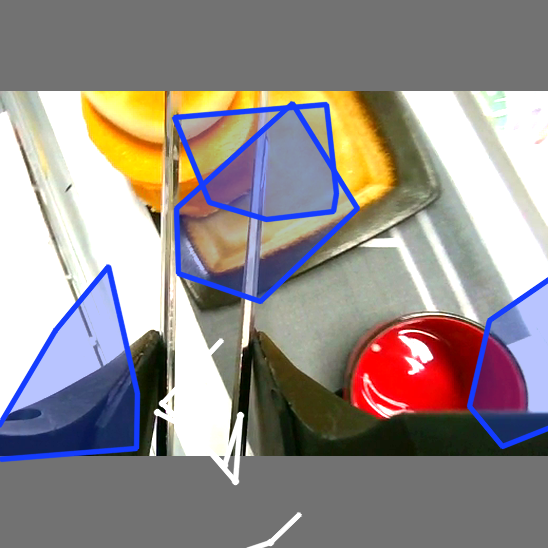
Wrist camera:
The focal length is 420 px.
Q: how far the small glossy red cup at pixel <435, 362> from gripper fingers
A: ~20.8 cm
